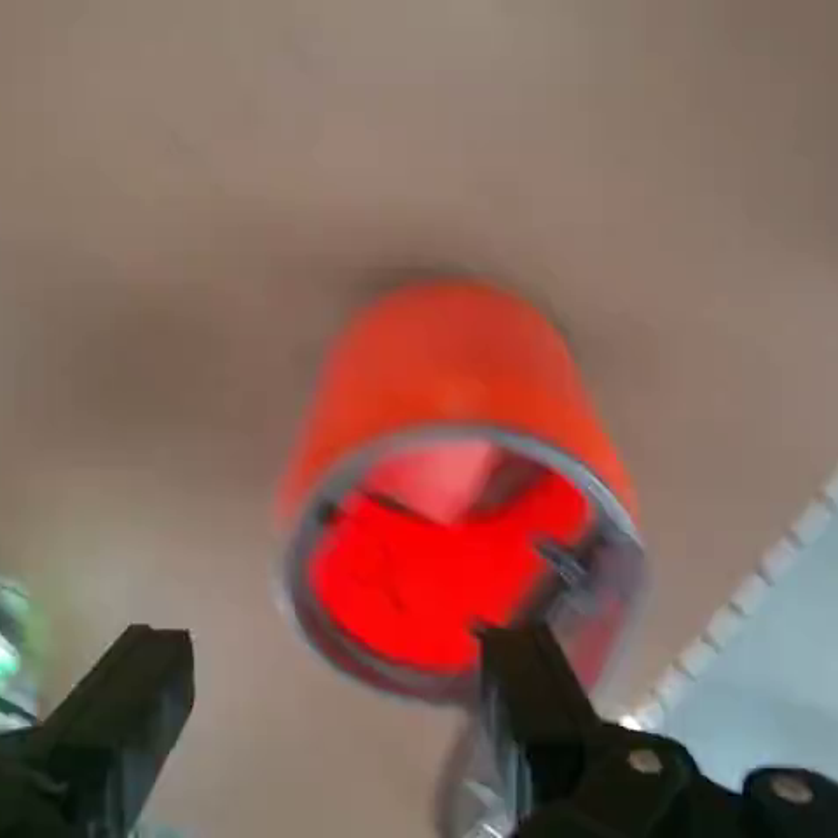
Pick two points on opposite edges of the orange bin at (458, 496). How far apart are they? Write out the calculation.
True size ~ 22.7 cm
Opposite edges: (428, 284), (475, 664)
Apparent size = sqrt((475 - 428)**2 + (664 - 284)**2) = 383 px
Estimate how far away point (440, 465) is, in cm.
48.8
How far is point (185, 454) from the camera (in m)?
0.526
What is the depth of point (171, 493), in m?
0.543
